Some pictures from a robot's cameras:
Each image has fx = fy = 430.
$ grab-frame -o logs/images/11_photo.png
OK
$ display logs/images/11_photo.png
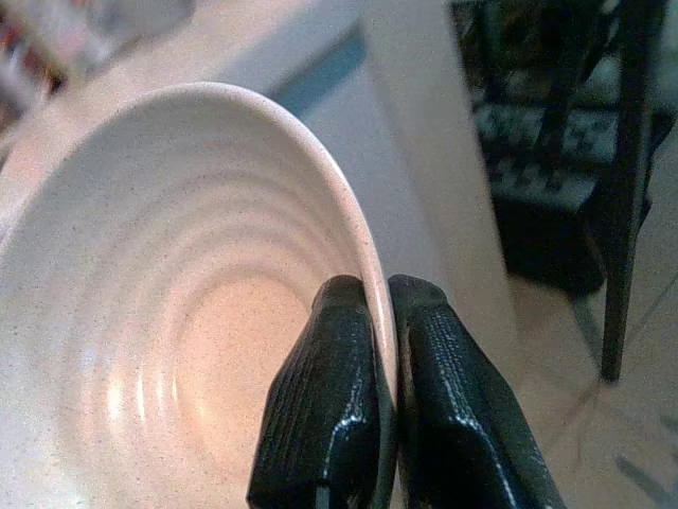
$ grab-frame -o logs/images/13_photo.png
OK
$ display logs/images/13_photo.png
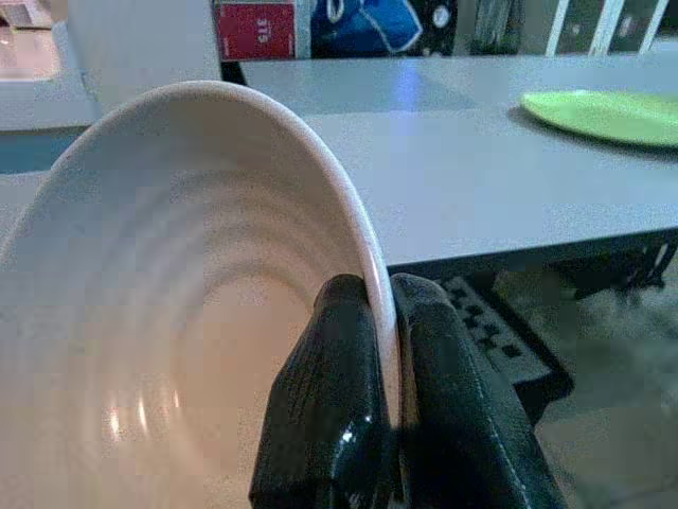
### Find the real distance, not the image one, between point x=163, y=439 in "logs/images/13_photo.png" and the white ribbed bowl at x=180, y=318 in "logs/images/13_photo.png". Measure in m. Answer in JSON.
{"result_m": 0.041}

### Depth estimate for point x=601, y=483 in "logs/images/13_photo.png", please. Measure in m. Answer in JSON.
{"result_m": 0.858}

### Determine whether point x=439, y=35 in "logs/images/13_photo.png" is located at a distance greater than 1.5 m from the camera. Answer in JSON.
{"result": false}

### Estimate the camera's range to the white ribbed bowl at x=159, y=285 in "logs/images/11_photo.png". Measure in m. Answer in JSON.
{"result_m": 0.162}

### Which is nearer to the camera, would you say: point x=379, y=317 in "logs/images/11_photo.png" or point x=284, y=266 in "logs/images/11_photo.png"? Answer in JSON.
{"result": "point x=379, y=317 in \"logs/images/11_photo.png\""}

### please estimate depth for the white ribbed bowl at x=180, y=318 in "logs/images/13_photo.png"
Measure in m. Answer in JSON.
{"result_m": 0.157}

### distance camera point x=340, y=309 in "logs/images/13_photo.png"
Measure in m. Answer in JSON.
{"result_m": 0.074}

